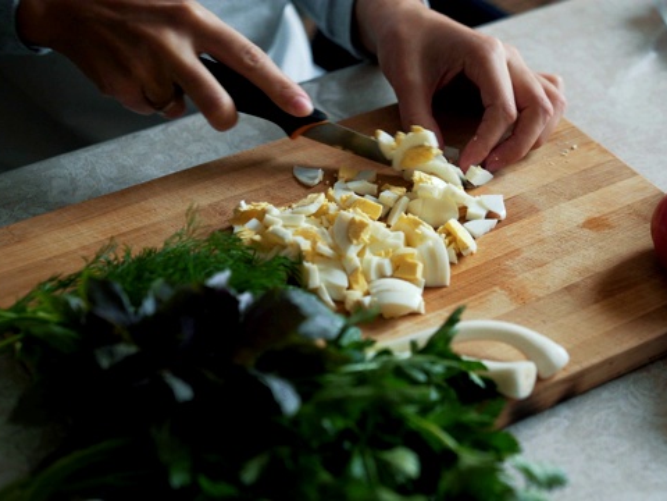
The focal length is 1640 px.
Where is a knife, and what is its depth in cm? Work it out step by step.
Location: (288, 121)
Edge pixels: (200, 60), (389, 163)
Size in pixels = sqrt((389 - 200)**2 + (163 - 60)**2) = 215 px
True size ~ 11.5 cm
Depth = focal length * true size / size in pixels = 1640 * 11.5 / 215 = 87.7 cm
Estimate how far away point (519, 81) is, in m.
0.913
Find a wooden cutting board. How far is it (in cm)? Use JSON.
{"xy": [507, 280], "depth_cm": 81.5}
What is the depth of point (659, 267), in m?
0.826
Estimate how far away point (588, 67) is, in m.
1.028
